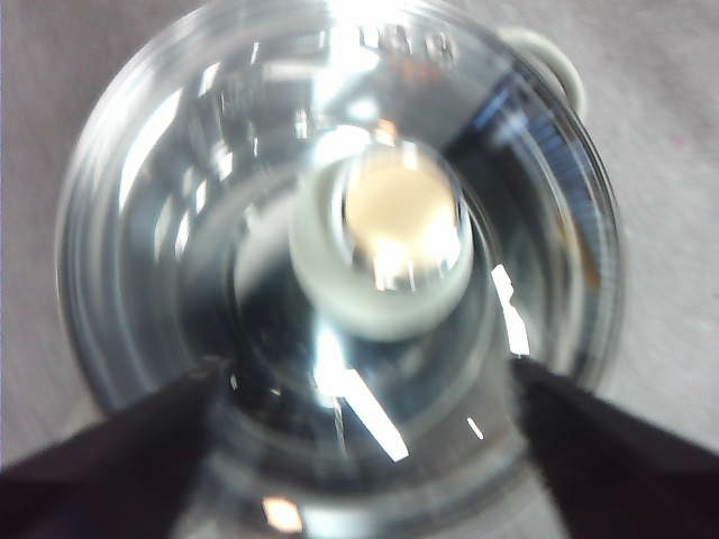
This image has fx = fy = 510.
Exercise: find the lateral displacement from the fingertips to the lid at (179, 225).
A: left by 92 mm B: right by 92 mm
A

Exercise: find the lateral displacement from the fingertips to the knob at (383, 240). Use millimeters.
right by 4 mm

How far must the end effector move forward until its tips are level with the lid at (179, 225)?
A: 133 mm B: 70 mm C: 253 mm D: 481 mm
A

How far in front of the end effector tip, along its axis, is the knob at (383, 240)?
A: 151 mm B: 105 mm C: 52 mm D: 74 mm
C

In the hand cam, gripper up or down to aim squarely at the knob at (383, 240)?
A: down B: up
B

